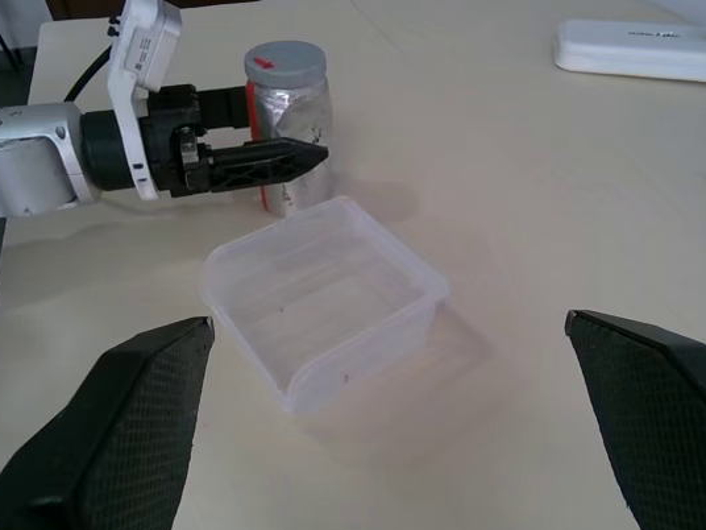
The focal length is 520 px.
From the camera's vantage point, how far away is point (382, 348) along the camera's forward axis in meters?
0.288

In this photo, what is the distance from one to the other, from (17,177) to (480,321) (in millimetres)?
284

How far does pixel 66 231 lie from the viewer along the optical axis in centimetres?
38.6

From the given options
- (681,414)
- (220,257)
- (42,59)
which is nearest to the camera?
(681,414)

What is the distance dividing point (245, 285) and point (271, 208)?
75 millimetres

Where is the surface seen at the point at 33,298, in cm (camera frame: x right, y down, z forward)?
(-20.9, 2.2, 33.7)

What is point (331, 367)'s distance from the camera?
10.69 inches

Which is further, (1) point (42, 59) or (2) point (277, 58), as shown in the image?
(1) point (42, 59)

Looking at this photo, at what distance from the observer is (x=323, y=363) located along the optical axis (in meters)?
0.262

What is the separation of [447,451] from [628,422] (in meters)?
0.192

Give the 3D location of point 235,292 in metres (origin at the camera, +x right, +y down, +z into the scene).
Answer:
(-0.077, 0.018, 0.340)

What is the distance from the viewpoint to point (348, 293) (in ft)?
1.114

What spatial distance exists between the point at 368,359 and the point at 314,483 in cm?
7.2

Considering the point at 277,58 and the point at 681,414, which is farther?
the point at 277,58

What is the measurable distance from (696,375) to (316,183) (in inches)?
12.98

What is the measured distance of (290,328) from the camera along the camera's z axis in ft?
1.039

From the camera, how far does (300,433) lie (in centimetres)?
26.5

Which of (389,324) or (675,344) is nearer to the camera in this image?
(675,344)

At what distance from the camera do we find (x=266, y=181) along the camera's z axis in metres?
0.335

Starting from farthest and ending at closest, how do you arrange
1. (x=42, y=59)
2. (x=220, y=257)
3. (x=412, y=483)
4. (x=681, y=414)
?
(x=42, y=59)
(x=220, y=257)
(x=412, y=483)
(x=681, y=414)

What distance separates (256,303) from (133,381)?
26.5 cm

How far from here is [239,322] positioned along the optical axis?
1.050 ft

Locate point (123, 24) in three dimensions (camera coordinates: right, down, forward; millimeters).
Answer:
(-122, -127, 277)
